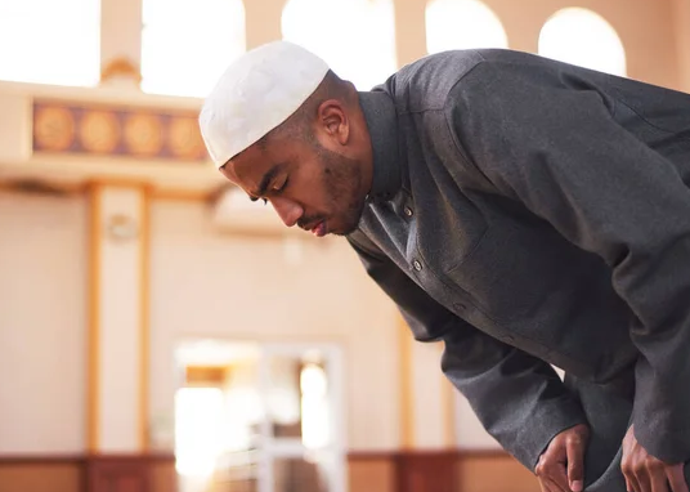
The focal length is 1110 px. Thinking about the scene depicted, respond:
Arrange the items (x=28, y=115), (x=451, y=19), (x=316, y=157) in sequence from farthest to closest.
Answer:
(x=451, y=19) > (x=28, y=115) > (x=316, y=157)

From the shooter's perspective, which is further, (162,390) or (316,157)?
(162,390)

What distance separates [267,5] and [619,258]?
11.0 meters

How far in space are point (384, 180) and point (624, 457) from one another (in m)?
0.50

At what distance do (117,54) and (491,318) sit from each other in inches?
401

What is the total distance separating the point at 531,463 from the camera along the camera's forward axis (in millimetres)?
1780

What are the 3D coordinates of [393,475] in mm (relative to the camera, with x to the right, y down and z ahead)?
(511, 2432, 11772)

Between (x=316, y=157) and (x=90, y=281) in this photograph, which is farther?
(x=90, y=281)

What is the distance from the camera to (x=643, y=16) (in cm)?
1342

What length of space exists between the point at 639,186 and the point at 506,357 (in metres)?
0.56

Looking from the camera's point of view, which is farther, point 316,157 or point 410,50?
point 410,50

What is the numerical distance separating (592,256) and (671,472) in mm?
321

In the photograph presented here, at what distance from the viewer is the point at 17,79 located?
1108 centimetres

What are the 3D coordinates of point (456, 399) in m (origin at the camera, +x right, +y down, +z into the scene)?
(1.22, 1.69, 12.23)

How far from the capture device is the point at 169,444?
11.0 m

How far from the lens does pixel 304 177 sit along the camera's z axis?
1.56 metres

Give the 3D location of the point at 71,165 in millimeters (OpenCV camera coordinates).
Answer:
(-2649, -779, 10739)

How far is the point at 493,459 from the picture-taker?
12.1m

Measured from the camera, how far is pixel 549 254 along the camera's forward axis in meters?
1.57

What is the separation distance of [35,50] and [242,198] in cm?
257

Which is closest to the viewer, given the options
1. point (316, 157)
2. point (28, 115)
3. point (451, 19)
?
point (316, 157)

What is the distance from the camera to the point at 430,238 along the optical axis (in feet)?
5.19

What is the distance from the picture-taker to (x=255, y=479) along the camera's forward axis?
48.4 feet
